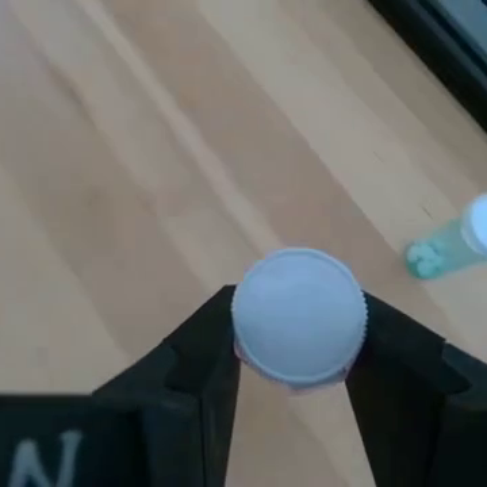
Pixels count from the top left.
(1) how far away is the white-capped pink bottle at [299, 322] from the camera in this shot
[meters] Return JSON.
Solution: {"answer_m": 0.084}
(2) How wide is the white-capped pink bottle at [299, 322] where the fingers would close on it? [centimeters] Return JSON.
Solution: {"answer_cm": 2.7}
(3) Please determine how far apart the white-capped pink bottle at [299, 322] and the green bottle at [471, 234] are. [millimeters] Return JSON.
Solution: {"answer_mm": 129}
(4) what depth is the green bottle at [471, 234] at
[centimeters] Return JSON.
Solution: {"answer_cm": 18.0}
